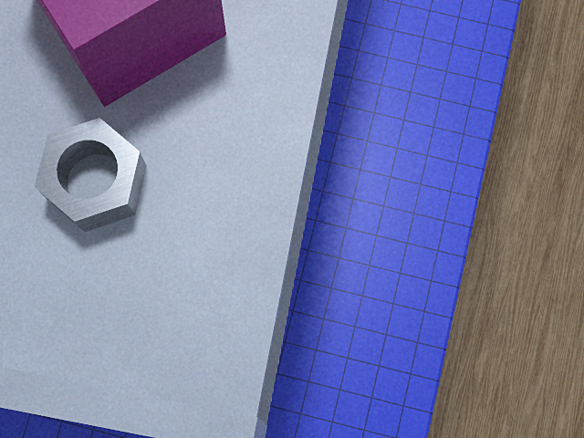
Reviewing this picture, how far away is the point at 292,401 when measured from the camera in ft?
1.957

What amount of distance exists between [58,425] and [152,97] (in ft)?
0.867

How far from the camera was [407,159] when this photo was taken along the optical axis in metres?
0.632

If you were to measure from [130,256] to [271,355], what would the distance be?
205mm

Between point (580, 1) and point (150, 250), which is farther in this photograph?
point (580, 1)

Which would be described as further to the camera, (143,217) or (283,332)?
(283,332)

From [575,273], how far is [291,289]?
2.862 feet

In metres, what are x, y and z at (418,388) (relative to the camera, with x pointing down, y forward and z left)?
(0.105, 0.599, -0.079)

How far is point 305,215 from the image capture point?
1.992 feet

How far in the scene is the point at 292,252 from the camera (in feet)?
1.974

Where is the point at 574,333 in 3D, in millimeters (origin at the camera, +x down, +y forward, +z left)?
(161, 1350, -396)

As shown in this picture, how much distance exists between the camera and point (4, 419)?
0.593 metres

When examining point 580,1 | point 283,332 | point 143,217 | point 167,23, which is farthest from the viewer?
point 580,1

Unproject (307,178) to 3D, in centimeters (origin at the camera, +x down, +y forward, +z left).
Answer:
(-2.6, 61.3, -1.0)

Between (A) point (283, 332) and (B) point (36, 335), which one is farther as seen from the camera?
(A) point (283, 332)

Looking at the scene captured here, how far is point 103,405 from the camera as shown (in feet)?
1.271

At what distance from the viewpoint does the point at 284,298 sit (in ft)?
1.953

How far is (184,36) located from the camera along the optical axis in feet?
1.316

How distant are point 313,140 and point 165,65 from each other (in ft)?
0.707

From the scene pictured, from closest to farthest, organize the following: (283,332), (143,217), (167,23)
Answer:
(167,23) → (143,217) → (283,332)

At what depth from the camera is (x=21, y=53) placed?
42.2cm

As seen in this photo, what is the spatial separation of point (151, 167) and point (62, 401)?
10.3 centimetres

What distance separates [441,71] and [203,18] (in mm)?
286
